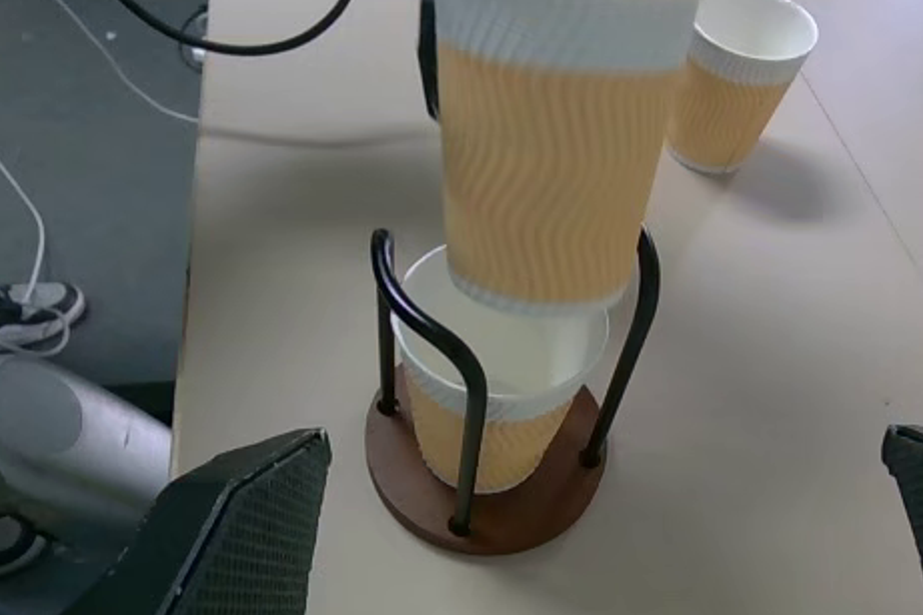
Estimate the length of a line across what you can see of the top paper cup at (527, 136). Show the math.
Actual size ≈ 5.5 cm
Edges: (444, 129), (659, 148)
Apparent size = √((659 - 444)² + (148 - 129)²) = 216 px
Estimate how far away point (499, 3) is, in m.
0.169
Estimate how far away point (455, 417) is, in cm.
26.1
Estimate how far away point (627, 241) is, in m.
0.217
